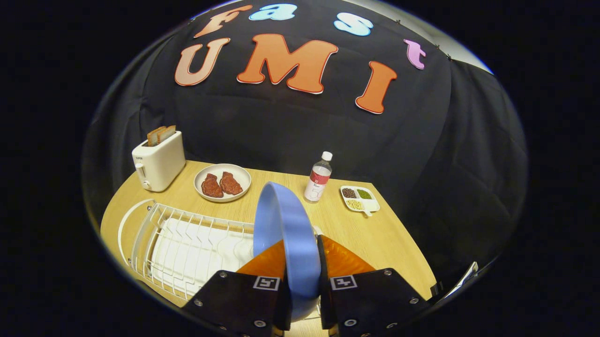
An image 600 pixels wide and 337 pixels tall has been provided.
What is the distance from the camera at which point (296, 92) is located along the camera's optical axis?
0.496 metres

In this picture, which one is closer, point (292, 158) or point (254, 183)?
point (254, 183)

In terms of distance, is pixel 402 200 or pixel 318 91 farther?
pixel 402 200

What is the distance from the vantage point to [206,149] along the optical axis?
59.0 centimetres

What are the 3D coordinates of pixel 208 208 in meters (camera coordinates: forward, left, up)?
(0.344, 0.256, -0.102)

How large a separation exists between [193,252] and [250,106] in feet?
1.872

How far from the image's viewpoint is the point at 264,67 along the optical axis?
41.9 cm

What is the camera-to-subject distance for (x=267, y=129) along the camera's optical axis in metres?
0.574

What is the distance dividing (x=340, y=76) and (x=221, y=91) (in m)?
0.465

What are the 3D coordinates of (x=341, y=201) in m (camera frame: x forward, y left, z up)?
(0.520, -0.130, -0.107)

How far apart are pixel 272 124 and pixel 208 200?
1.284 feet

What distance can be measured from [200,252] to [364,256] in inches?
14.94

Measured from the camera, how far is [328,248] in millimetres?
111

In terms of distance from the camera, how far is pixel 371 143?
642 millimetres

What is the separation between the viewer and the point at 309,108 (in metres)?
0.539

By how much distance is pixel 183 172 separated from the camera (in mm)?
447

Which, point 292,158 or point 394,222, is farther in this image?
point 292,158
